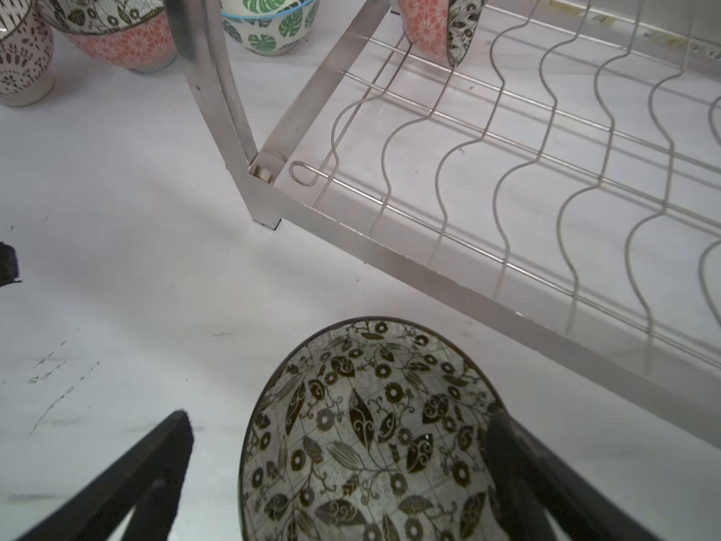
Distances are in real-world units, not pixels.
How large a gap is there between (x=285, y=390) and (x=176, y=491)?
2.33 inches

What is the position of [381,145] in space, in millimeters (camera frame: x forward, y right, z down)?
(238, 15, -92)

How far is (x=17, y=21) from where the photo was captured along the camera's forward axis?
233 millimetres

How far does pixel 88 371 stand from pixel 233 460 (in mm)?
108

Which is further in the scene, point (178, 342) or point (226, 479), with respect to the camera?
point (178, 342)

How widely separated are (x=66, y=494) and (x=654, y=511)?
323 millimetres

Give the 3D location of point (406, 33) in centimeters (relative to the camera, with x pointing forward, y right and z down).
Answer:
(21.8, 3.3, -16.1)

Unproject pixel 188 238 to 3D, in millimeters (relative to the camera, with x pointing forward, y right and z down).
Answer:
(212, -128, -22)

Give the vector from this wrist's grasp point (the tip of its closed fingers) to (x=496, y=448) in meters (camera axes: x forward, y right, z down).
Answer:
(0.001, 0.048, 0.003)

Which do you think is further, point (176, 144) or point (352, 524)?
point (176, 144)

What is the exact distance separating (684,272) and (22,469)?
422mm

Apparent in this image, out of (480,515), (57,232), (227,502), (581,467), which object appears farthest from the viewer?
(57,232)

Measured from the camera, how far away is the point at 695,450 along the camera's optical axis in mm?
194

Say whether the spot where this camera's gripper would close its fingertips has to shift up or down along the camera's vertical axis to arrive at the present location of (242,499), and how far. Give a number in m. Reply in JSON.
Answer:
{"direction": "down", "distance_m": 0.033}

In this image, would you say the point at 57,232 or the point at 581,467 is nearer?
the point at 581,467

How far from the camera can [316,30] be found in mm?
288

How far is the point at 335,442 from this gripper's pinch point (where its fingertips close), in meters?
0.073

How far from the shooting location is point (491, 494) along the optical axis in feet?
0.442

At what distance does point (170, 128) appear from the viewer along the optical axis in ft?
0.798

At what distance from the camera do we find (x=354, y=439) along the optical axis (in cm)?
16.2

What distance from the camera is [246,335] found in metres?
0.194

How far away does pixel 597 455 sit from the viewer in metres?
0.189

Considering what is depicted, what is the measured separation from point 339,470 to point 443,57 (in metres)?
0.250

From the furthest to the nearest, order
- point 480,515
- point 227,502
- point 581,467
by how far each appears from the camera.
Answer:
point 581,467, point 227,502, point 480,515

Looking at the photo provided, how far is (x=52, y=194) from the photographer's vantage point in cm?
21.6

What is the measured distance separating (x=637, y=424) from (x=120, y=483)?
25.6 cm

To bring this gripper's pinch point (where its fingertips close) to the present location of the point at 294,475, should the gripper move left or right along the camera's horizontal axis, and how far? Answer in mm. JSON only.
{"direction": "left", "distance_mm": 26}
